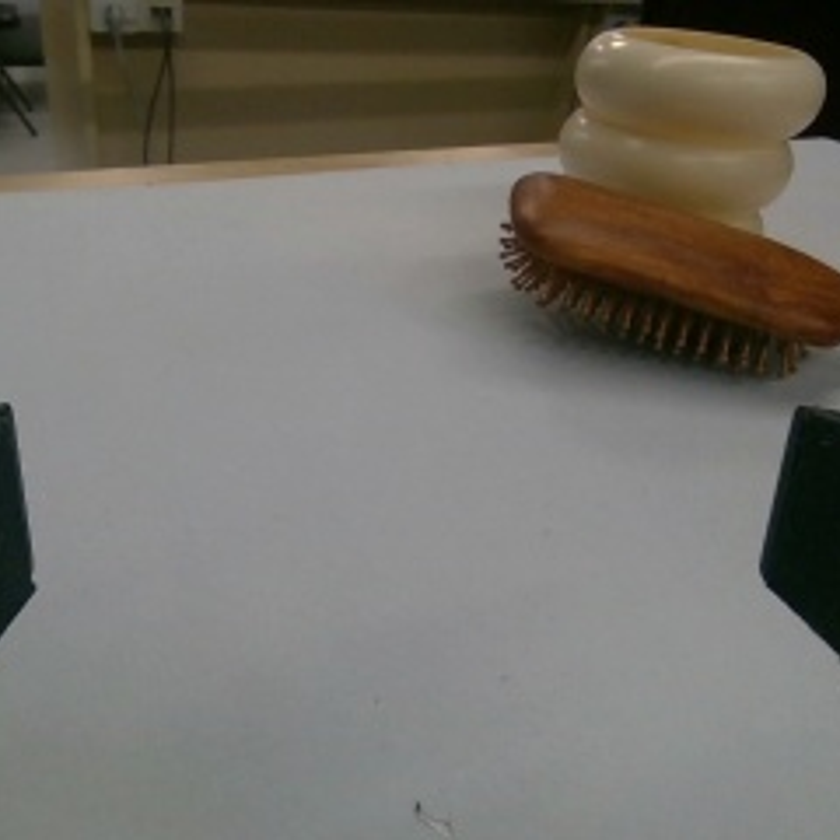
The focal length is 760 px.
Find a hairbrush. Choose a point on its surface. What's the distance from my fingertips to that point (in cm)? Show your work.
Where the fingertips would meet: at (382, 433), depth: about 11.2 cm
Hairbrush: at (684, 285), depth: about 26.5 cm
Forward = object depth - fingertip depth = 26.5 - 11.2 = 15.3 cm
Right of the fingertips: about 12.0 cm
Down from the fingertips: about -4.9 cm
Distance = sqrt(forward^2 + right^2 + down^2) = sqrt(15.3^2 + 12.0^2 + (-4.9)^2) = 20.1 cm
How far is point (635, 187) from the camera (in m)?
0.333
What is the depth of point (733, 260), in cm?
27.1
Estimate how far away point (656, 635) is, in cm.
18.1
